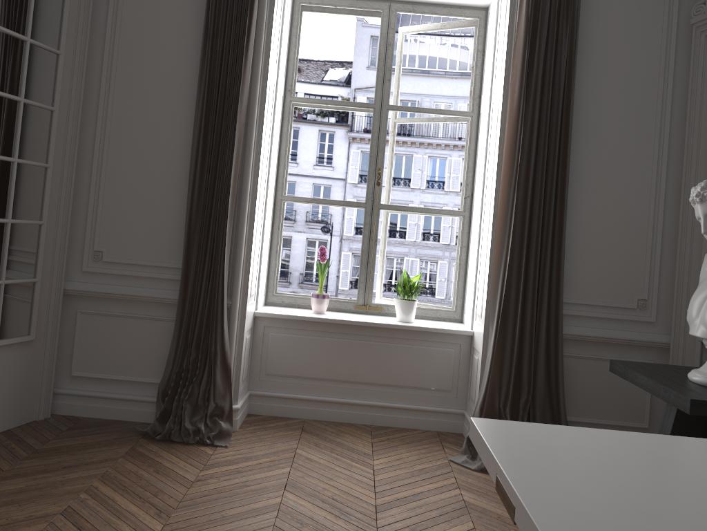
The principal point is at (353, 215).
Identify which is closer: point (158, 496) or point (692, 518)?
point (692, 518)

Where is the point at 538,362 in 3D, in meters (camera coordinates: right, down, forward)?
(1.09, 0.86, 3.59)

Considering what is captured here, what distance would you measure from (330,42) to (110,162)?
4162mm

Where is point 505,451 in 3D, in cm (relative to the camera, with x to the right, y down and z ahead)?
(38, 59, 154)

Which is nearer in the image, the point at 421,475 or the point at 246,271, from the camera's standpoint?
the point at 421,475

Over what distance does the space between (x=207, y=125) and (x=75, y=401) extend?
1.88 metres

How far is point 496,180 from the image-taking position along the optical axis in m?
3.81

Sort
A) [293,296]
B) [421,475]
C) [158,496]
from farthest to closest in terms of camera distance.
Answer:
[293,296], [421,475], [158,496]

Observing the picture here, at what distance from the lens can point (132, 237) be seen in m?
3.82

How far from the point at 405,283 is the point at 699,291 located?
1.92 m

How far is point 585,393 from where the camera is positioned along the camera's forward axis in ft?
12.3

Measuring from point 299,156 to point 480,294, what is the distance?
386 centimetres

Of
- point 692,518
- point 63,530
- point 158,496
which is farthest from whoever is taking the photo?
point 158,496

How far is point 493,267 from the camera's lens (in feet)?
12.1

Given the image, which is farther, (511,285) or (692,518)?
(511,285)

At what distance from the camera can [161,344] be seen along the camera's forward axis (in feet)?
12.5

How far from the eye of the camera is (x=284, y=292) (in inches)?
286

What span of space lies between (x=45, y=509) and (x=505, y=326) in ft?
8.29

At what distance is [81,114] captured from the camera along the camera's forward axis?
3853mm

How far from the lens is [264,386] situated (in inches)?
163

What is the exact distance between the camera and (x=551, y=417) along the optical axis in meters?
3.63

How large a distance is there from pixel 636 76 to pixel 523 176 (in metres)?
1.00

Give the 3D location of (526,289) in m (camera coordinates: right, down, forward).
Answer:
(1.04, 0.44, 3.68)
